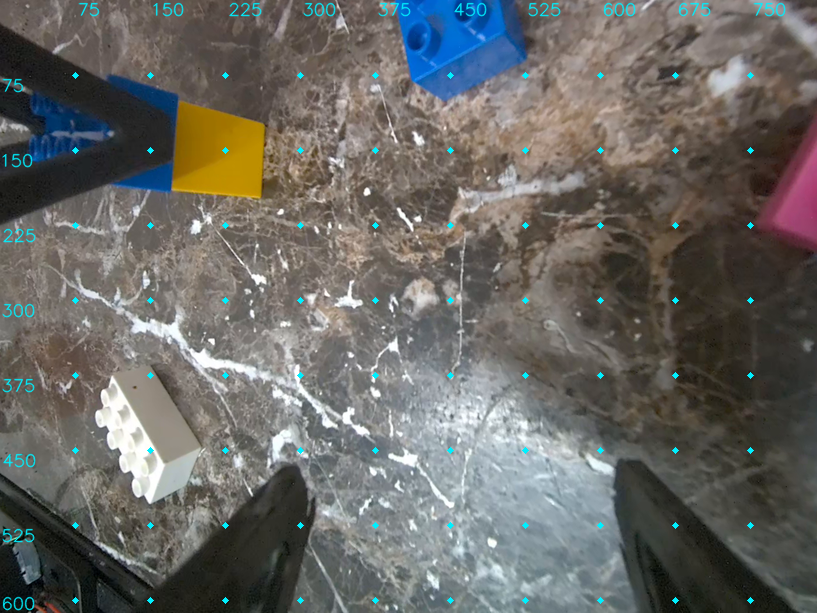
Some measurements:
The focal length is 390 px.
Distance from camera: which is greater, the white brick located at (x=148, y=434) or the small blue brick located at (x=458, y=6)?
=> The white brick
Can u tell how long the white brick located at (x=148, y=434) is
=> 7.3 cm
